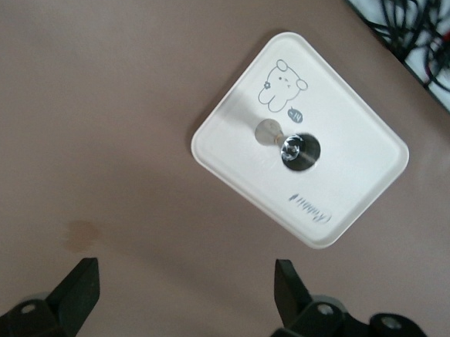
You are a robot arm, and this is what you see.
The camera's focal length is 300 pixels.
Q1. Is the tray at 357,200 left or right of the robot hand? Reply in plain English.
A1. To grasp the tray at 357,200, the jaws have to slide right.

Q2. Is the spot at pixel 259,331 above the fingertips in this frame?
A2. No.

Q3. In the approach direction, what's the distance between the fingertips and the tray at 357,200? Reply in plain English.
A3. The approach-axis offset between the TCP and the tray at 357,200 is 33.7 centimetres.

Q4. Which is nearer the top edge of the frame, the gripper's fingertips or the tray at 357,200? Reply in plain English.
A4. The tray at 357,200 is closer to the top edge than the gripper's fingertips.

